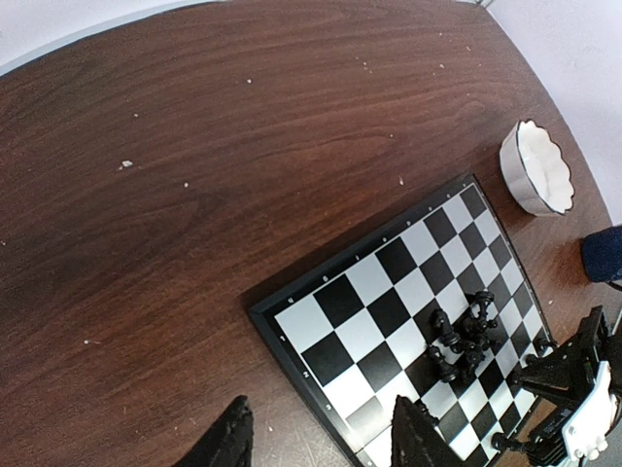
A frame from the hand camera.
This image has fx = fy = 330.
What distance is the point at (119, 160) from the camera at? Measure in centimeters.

22.7

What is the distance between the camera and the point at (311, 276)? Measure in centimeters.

24.4

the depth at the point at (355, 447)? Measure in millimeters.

222

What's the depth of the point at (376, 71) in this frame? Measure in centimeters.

34.4

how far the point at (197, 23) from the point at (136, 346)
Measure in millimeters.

319

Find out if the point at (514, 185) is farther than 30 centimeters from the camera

yes

